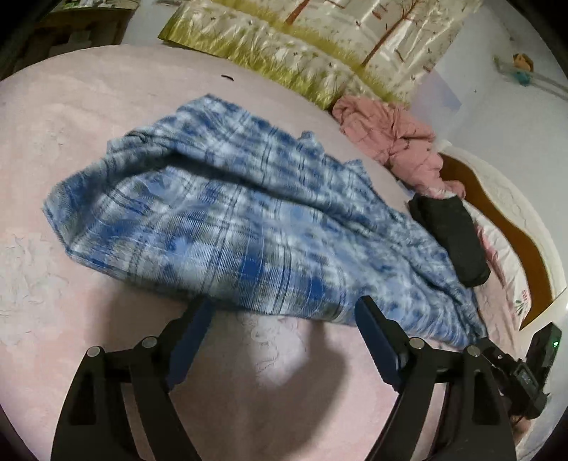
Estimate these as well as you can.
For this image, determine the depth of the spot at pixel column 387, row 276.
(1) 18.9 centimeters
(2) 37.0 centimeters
(1) 18.9 centimeters
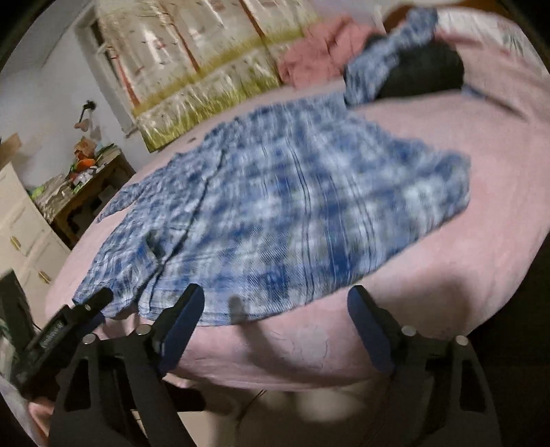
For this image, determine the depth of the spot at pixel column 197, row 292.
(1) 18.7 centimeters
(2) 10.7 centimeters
(2) 10.7 centimeters
